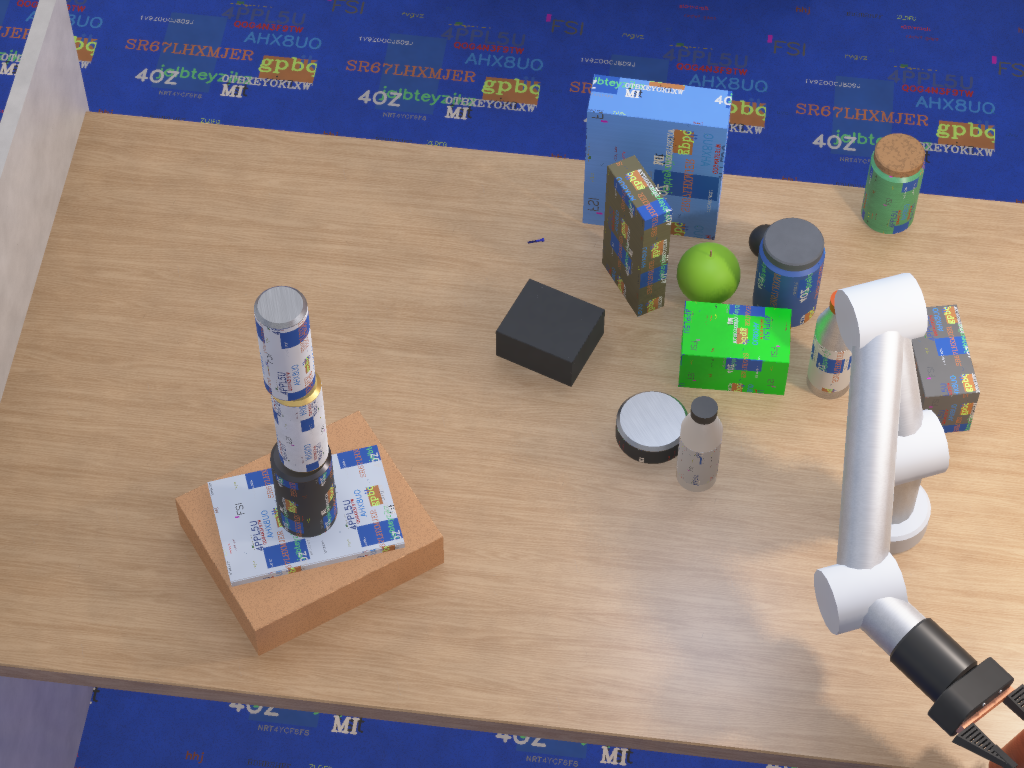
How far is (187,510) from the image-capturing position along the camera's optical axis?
2770mm

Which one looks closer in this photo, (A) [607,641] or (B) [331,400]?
(A) [607,641]

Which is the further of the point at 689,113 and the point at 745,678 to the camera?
the point at 689,113

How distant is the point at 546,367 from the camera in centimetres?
292.9

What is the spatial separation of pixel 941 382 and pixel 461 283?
597mm

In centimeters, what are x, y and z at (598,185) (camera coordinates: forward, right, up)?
(301.1, 10.5, 24.2)

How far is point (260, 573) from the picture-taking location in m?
2.712

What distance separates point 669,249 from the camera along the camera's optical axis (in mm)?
3054

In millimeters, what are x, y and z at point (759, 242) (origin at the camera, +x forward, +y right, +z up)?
(3015, 302, 173)

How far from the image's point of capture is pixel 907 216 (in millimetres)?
3041

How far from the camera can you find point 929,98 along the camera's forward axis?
4209mm

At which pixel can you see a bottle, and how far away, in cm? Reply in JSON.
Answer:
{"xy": [699, 446], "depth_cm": 277.5}

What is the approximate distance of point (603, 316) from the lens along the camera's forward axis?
294.6 centimetres

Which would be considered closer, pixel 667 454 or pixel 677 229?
pixel 667 454

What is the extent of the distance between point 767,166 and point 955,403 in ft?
4.374

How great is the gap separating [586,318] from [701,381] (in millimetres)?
155

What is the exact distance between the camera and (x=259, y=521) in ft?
9.022

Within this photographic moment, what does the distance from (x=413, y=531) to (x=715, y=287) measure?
1.618ft
